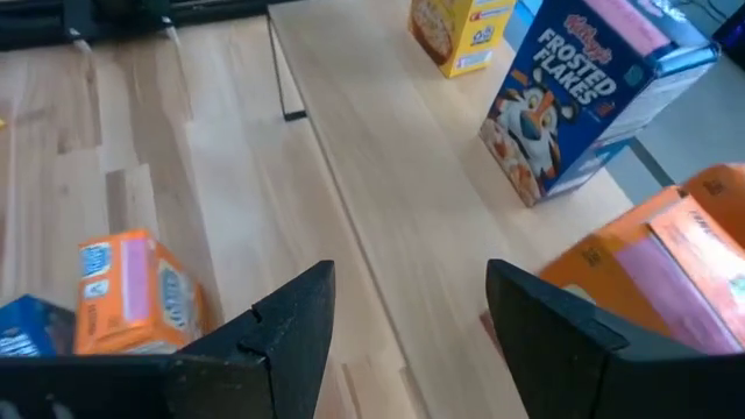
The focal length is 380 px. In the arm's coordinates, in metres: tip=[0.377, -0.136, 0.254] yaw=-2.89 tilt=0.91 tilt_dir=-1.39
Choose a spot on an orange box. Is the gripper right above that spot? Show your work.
Orange box: at (141, 300)
Going straight down, the gripper lands at: (364, 384)
Gap right in the picture ≈ -0.144 m
Gap up in the picture ≈ 0.030 m
Picture right, in the arm's axes = (cos(yaw), sin(yaw)) = (cos(-2.89), sin(-2.89)) = (-0.969, -0.249)
Picture up, in the arm's axes = (-sin(yaw), cos(yaw)) = (0.249, -0.969)
Move = gap right * picture right + gap up * picture up = -0.144 * (-0.969, -0.249) + 0.030 * (0.249, -0.969) = (0.147, 0.007) m
Target = tip + move = (0.377, -0.136) + (0.147, 0.007) = (0.524, -0.129) m
Distance to move = sqrt(0.147^2 + 0.007^2) = 0.147 m
Lined up (within 0.02 m)? 0.147 >= 0.02, so no
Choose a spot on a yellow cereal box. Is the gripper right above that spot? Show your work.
Yellow cereal box: at (456, 27)
Going straight down, the gripper lands at: (364, 384)
Gap right in the picture ≈ 0.052 m
Gap up in the picture ≈ 0.218 m
Picture right, in the arm's axes = (cos(yaw), sin(yaw)) = (cos(-2.89), sin(-2.89)) = (-0.969, -0.249)
Picture up, in the arm's axes = (-sin(yaw), cos(yaw)) = (0.249, -0.969)
Move = gap right * picture right + gap up * picture up = 0.052 * (-0.969, -0.249) + 0.218 * (0.249, -0.969) = (0.004, -0.224) m
Target = tip + move = (0.377, -0.136) + (0.004, -0.224) = (0.381, -0.360) m
Distance to move = sqrt(0.004^2 + (-0.224)^2) = 0.224 m
Lined up (within 0.02 m)? 0.224 >= 0.02, so no
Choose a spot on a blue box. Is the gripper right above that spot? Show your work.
Blue box: at (614, 54)
Going straight down, the gripper lands at: (364, 384)
Gap right in the picture ≈ 0.096 m
Gap up in the picture ≈ 0.107 m
Picture right, in the arm's axes = (cos(yaw), sin(yaw)) = (cos(-2.89), sin(-2.89)) = (-0.969, -0.249)
Picture up, in the arm's axes = (-sin(yaw), cos(yaw)) = (0.249, -0.969)
Move = gap right * picture right + gap up * picture up = 0.096 * (-0.969, -0.249) + 0.107 * (0.249, -0.969) = (-0.066, -0.128) m
Target = tip + move = (0.377, -0.136) + (-0.066, -0.128) = (0.311, -0.264) m
Distance to move = sqrt((-0.066)^2 + (-0.128)^2) = 0.144 m
Lined up (within 0.02 m)? 0.144 >= 0.02, so no
